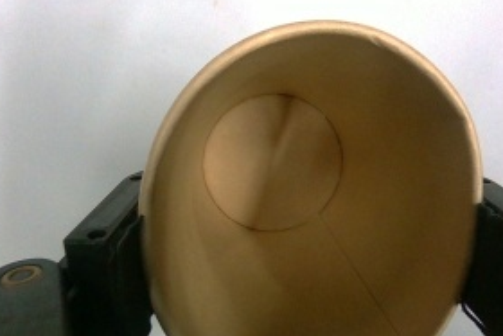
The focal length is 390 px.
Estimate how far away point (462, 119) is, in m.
0.074
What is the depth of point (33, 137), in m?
0.177
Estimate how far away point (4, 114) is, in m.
0.173
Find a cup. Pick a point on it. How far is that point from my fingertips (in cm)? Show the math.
Where the fingertips would meet: pixel (301, 205), depth ≈ 11.4 cm
Cup: pixel (309, 207), depth ≈ 15.4 cm
Forward = object depth - fingertip depth = 15.4 - 11.4 = 4.0 cm
Right of the fingertips ≈ 0.7 cm
Down from the fingertips ≈ 0.3 cm
Straight-line distance = sqrt(forward^2 + right^2 + down^2) = sqrt(4.0^2 + 0.7^2 + 0.3^2) = 4.1 cm
